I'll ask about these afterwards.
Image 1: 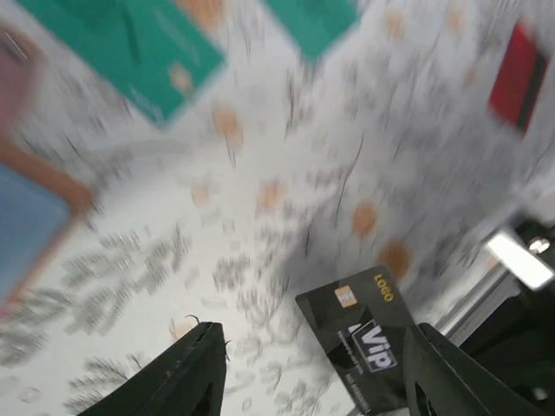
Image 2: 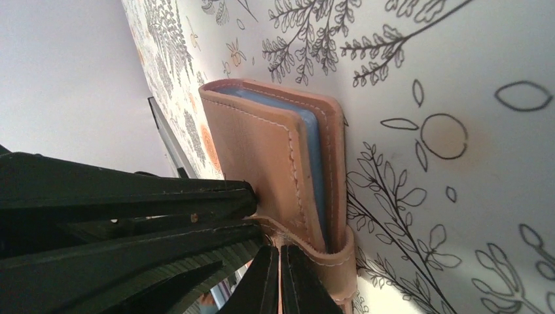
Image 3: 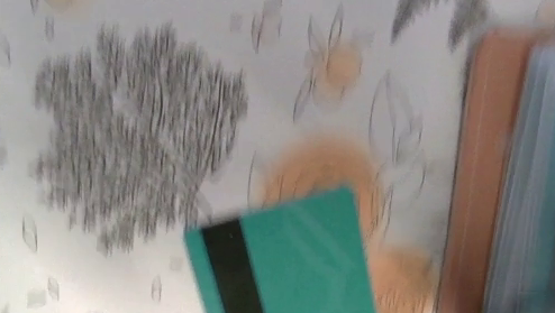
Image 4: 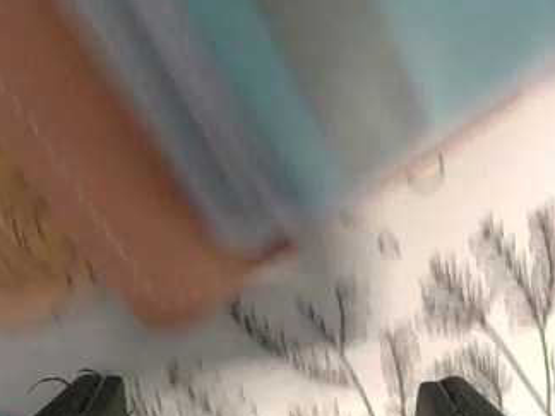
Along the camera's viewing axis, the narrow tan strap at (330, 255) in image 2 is 8.2cm out.
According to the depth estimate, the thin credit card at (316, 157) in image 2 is 7.5cm from the camera.
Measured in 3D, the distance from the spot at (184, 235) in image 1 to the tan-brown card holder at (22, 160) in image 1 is 7.7cm.
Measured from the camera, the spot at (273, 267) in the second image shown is 7.7cm away.
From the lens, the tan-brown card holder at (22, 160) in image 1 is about 17.2cm away.
